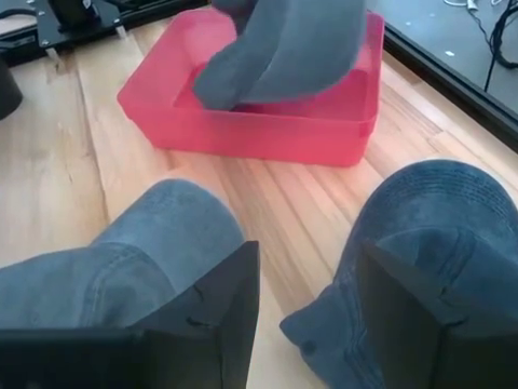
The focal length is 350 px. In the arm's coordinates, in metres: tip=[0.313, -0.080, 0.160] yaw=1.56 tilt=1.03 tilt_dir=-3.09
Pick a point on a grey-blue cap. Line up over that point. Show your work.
Grey-blue cap: pixel (98, 271)
Spot straight below the gripper: (318, 368)
Gap right in the image: about -0.145 m
Gap up in the image: about 0.052 m
Image right, in the arm's axes = (cos(yaw), sin(yaw)) = (cos(1.56), sin(1.56)) = (0.011, 1.000)
Image up, in the arm's axes = (-sin(yaw), cos(yaw)) = (-1.000, 0.011)
Move = gap right * image right + gap up * image up = -0.145 * (0.011, 1.000) + 0.052 * (-1.000, 0.011) = (-0.054, -0.144) m
Target = tip + move = (0.313, -0.080) + (-0.054, -0.144) = (0.259, -0.224) m
Distance to move = sqrt((-0.054)^2 + (-0.144)^2) = 0.154 m
Already lined up (within 0.02 m)? 0.154 >= 0.02, so no
